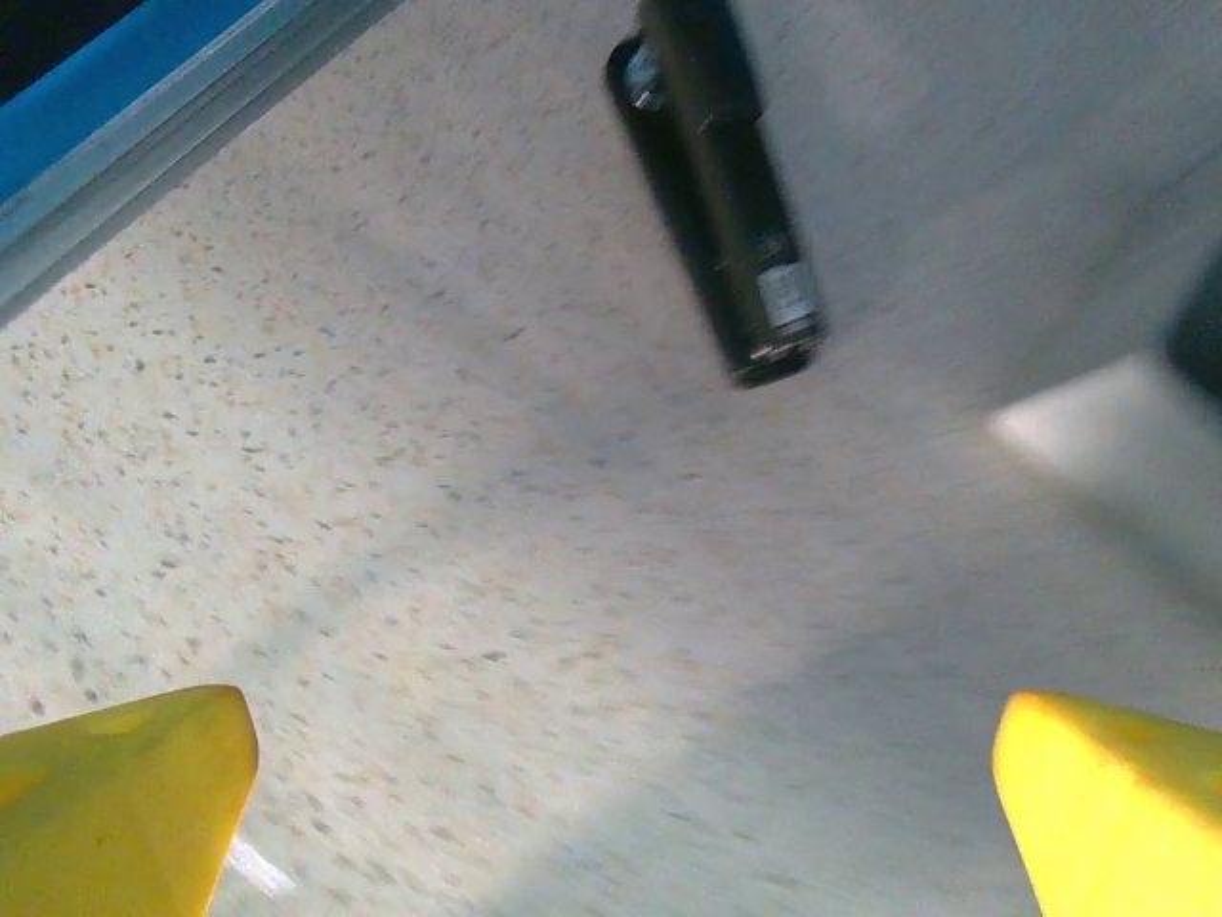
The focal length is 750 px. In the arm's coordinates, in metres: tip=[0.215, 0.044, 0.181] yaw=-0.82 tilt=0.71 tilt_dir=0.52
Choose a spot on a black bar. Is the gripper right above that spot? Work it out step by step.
Black bar: at (724, 191)
Where the gripper would land: (528, 660)
Offset right in the image ≈ 0.062 m
Offset up in the image ≈ 0.161 m
Image right, in the arm's axes = (cos(yaw), sin(yaw)) = (cos(-0.82), sin(-0.82)) = (0.682, -0.731)
Image up, in the arm's axes = (-sin(yaw), cos(yaw)) = (0.731, 0.682)
Move = offset right · image right + offset up · image up = 0.062 · (0.682, -0.731) + 0.161 · (0.731, 0.682) = (0.160, 0.064) m
Goal = tip + move = (0.215, 0.044) + (0.160, 0.064) = (0.375, 0.108) m
Length of the move = √(0.160² + 0.064²) = 0.172 m
Lined up (within 0.02 m)? 0.172 ≥ 0.02, so no
